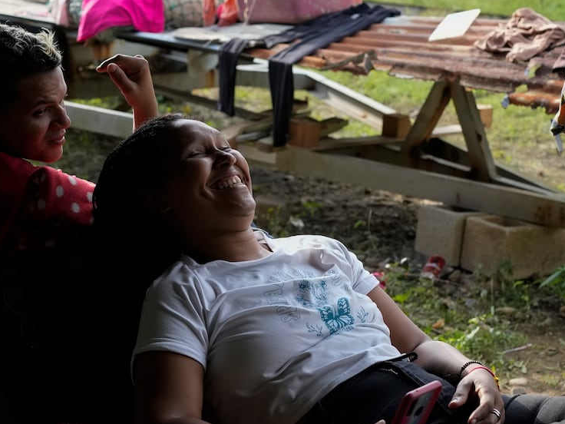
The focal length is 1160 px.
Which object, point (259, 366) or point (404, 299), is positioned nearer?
point (259, 366)

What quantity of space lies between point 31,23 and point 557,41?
11.2ft

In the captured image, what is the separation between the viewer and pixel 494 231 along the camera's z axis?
5.20m

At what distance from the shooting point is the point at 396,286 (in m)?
5.20

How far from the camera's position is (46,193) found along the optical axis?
2.58m

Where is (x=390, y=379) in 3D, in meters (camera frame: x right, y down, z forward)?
(0.22, 0.34, 2.34)

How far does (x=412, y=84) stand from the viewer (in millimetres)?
9243

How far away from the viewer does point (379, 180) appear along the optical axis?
5.62m

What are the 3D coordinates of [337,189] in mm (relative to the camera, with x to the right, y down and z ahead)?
(325, -134, 6839)

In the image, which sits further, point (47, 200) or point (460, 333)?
point (460, 333)

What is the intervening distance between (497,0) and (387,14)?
6285 millimetres

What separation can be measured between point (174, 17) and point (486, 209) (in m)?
2.23

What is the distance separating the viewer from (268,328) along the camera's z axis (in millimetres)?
2358

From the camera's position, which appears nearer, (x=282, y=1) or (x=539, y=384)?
(x=539, y=384)

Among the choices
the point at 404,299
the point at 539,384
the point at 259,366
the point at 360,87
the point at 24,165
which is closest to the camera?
the point at 259,366

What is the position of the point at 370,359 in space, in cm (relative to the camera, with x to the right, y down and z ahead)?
(18, 30, 237)

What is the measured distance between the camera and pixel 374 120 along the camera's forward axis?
639cm

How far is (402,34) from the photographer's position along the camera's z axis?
231 inches

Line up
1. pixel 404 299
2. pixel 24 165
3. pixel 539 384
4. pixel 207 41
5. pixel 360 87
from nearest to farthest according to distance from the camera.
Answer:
1. pixel 24 165
2. pixel 539 384
3. pixel 404 299
4. pixel 207 41
5. pixel 360 87

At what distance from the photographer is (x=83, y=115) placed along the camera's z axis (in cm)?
655

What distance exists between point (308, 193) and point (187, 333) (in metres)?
4.46

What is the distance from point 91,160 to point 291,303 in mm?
5164

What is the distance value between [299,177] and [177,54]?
1.13 m
